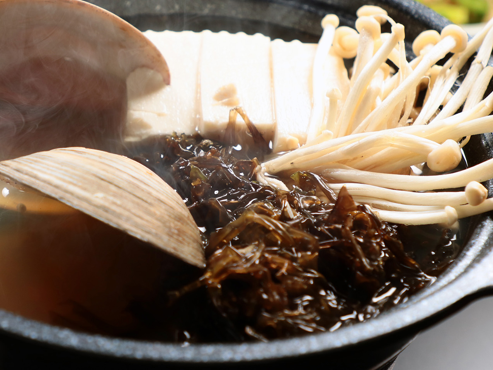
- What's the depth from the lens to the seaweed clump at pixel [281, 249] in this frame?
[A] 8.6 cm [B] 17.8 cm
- B
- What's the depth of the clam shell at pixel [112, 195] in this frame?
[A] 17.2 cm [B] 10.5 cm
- A
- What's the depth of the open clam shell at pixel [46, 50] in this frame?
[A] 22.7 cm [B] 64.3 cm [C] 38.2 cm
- A
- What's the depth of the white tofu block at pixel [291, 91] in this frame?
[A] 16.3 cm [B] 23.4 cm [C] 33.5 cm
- B
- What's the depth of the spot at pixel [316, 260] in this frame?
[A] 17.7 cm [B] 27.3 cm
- A
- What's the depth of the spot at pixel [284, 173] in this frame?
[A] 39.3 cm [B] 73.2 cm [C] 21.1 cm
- C
